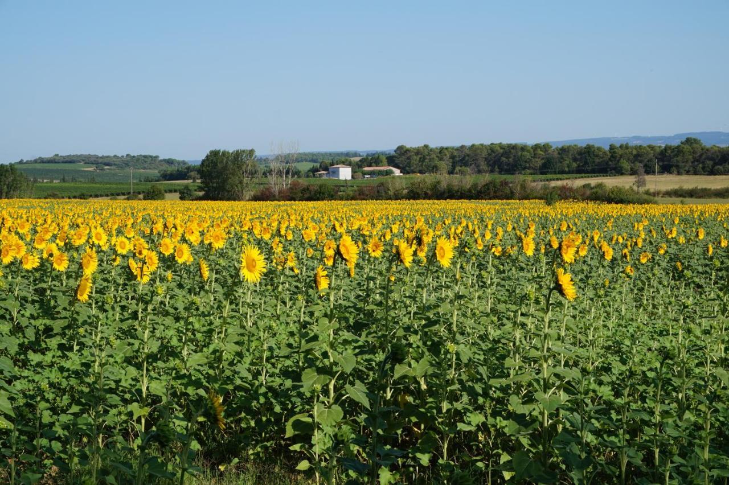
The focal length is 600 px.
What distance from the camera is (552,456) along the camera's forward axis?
14.7ft

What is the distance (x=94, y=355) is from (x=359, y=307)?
2.51 meters

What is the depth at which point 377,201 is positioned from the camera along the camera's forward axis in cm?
4425

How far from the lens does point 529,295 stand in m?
5.09

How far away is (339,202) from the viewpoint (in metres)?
41.9

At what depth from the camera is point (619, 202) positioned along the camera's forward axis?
40.7 m

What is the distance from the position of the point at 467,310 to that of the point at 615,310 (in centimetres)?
412

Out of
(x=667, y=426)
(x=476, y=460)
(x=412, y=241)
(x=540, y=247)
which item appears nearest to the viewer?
(x=667, y=426)

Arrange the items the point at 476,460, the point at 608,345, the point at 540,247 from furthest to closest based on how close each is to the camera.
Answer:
the point at 540,247, the point at 608,345, the point at 476,460

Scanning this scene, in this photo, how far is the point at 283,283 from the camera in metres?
8.84

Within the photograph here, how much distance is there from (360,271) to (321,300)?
142cm

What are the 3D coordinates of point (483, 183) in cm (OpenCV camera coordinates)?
(1048, -525, 5284)

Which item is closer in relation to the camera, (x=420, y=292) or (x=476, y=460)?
(x=476, y=460)

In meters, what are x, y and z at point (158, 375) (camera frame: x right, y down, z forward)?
(-1.85, 1.19, 5.38)

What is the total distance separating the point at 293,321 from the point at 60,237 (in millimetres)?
3597

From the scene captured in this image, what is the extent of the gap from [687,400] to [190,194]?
68390 millimetres

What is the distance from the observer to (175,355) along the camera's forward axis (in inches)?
229

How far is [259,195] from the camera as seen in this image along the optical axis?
62438 millimetres

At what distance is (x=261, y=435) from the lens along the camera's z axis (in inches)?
207

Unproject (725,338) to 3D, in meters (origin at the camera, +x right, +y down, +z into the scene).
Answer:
(4.02, 1.07, 6.66)

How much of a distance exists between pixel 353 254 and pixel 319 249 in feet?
21.3

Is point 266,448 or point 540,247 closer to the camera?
point 266,448

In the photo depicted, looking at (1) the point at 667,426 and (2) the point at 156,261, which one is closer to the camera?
(1) the point at 667,426
